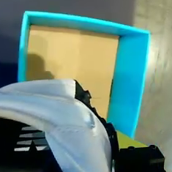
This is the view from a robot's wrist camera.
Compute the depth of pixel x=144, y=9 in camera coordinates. 134.6 centimetres
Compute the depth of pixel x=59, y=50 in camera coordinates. 42.6 centimetres
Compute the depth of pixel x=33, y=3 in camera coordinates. 36.8 centimetres
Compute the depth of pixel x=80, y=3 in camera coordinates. 41.0 centimetres
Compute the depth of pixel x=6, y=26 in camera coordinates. 36.1 centimetres
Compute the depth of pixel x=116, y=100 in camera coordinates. 48.7 centimetres
